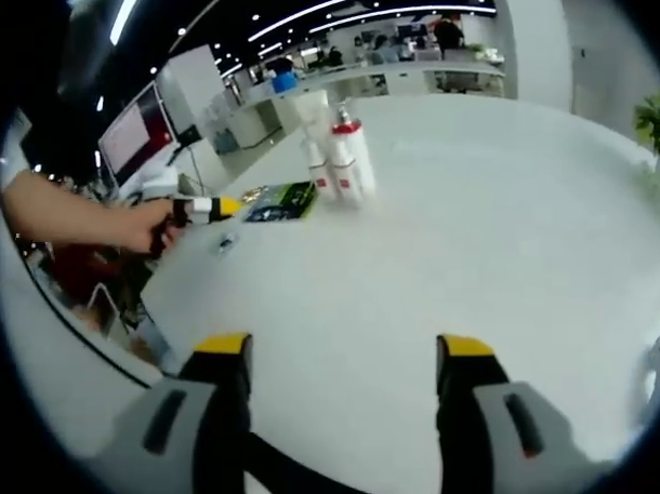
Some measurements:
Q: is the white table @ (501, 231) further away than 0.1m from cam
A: yep
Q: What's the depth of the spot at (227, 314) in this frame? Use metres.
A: 0.299m
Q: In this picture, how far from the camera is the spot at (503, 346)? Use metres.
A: 0.160m
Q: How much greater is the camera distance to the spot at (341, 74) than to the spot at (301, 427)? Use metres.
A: 2.185m
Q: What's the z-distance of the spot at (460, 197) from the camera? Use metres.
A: 0.309m
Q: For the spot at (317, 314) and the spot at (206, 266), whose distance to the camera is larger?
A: the spot at (206, 266)
